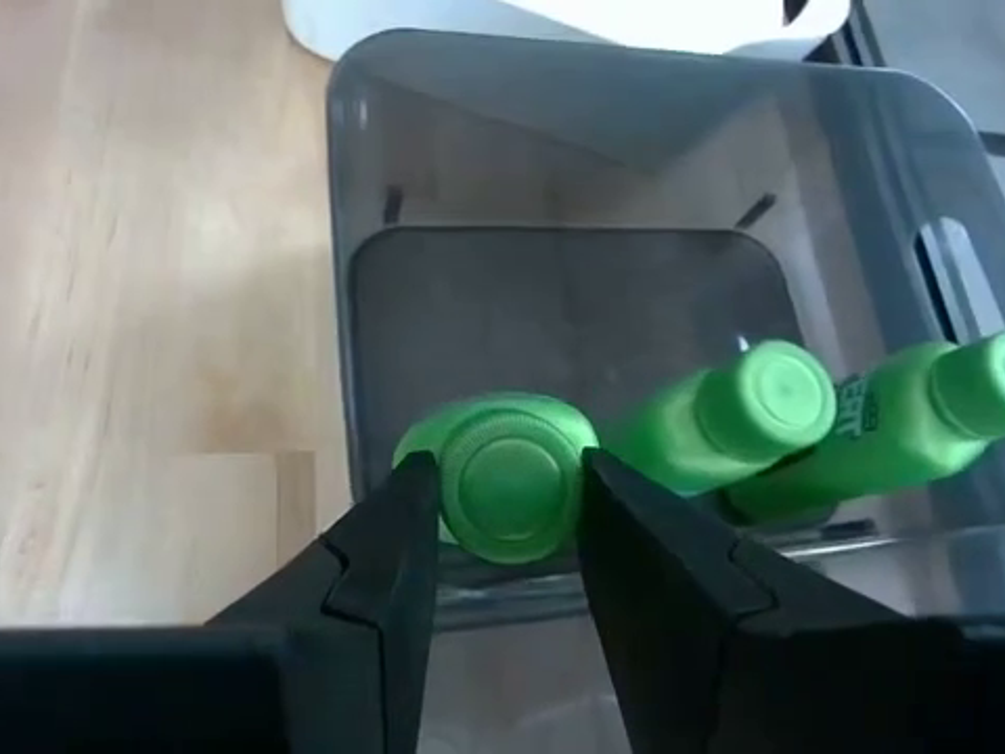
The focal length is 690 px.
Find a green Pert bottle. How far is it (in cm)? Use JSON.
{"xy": [953, 396], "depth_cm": 15.9}
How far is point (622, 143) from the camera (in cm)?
23.1
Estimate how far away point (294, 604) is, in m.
0.06
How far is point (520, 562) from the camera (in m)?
0.10
